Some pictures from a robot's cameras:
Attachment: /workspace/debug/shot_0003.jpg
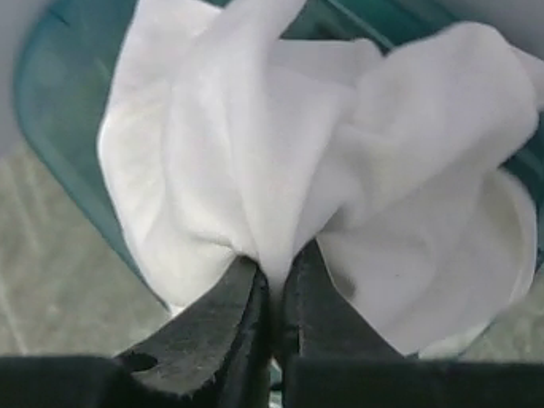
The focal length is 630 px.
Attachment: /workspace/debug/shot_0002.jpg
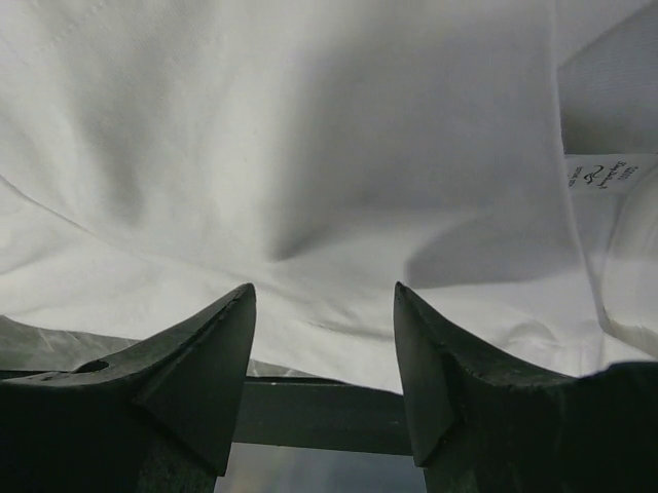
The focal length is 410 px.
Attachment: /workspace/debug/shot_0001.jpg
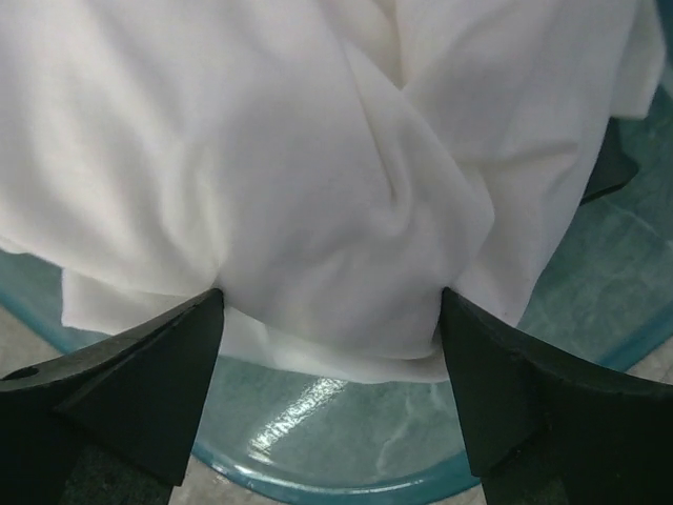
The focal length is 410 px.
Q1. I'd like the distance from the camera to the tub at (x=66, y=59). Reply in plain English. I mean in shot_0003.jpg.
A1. The tub at (x=66, y=59) sits about 46.8 cm away.

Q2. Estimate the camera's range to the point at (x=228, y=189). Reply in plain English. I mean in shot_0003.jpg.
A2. 13.7 cm from the camera.

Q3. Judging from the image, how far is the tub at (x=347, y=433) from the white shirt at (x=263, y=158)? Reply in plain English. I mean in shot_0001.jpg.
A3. That's roughly 17.7 cm.

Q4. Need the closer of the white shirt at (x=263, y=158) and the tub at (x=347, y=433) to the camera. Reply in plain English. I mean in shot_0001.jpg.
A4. The closer one is the white shirt.

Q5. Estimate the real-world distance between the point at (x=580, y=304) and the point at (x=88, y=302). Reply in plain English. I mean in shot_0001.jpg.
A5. Around 22.1 cm, point to point.

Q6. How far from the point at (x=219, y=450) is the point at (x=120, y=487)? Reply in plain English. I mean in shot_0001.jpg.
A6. Around 17.7 cm, point to point.

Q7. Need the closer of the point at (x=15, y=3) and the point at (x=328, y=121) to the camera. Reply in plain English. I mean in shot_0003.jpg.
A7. Pretty sure it's the point at (x=328, y=121).

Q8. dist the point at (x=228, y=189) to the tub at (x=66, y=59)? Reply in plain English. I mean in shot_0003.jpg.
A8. About 37.5 cm apart.

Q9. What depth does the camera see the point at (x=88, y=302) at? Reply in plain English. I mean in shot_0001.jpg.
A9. I'd say 13.8 cm.

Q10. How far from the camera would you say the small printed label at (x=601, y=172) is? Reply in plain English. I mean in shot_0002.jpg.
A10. Around 11.2 cm.

